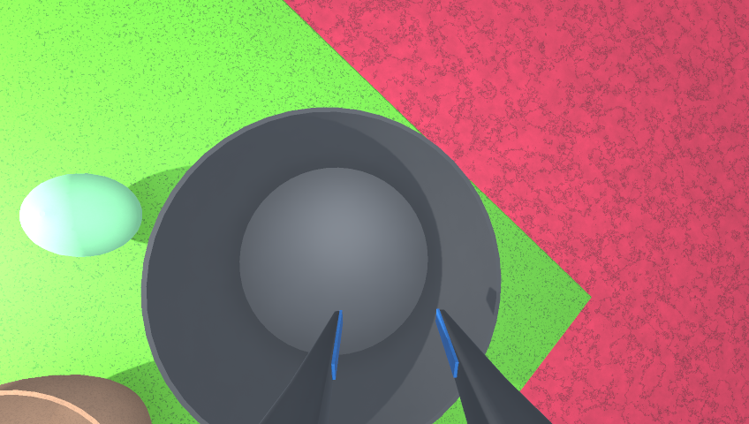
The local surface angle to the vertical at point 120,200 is 14 deg.
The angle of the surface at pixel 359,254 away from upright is 90 deg.
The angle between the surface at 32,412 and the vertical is 38 deg.
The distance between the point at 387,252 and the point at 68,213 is 246 millimetres.
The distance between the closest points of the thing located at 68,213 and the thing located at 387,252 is 65 millimetres.
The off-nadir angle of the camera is 7 deg.
